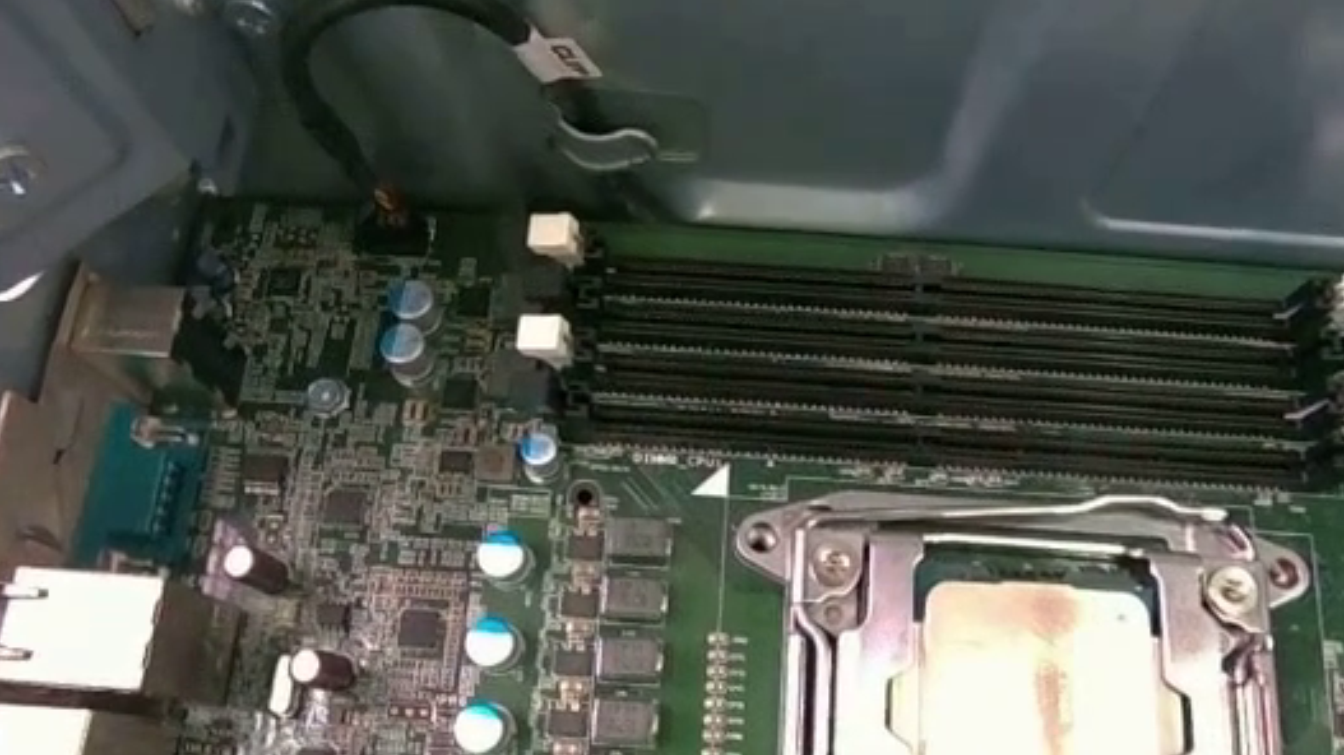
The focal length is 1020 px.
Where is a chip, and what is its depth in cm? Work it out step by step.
Location: (636, 598)
Edges: (603, 599), (666, 599)
Size in pixels = 666 - 603 = 63 px
True size ~ 1.1 cm
Depth = focal length * true size / size in pixels = 1020 * 1.1 / 63 = 17.8 cm
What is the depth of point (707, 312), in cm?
19.0
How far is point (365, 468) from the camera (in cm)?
18.4
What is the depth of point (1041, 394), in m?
0.188
